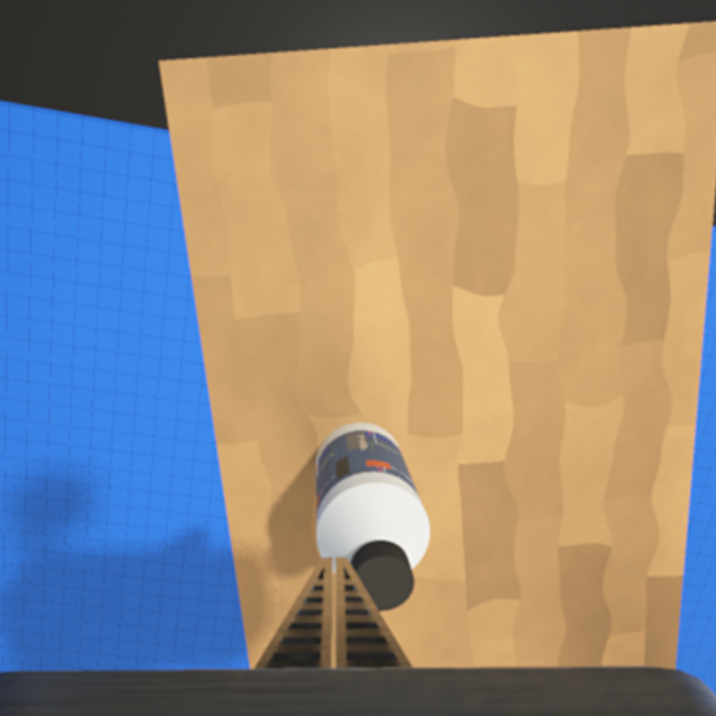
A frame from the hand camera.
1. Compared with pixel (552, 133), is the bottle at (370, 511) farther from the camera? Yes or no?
no
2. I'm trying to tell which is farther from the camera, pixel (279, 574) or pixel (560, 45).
pixel (279, 574)
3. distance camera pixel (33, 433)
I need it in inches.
approx. 13.5 inches
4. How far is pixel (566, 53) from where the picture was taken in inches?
approx. 12.5 inches
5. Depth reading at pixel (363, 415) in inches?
approx. 14.2 inches
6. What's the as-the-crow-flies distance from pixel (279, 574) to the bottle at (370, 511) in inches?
approx. 6.5 inches
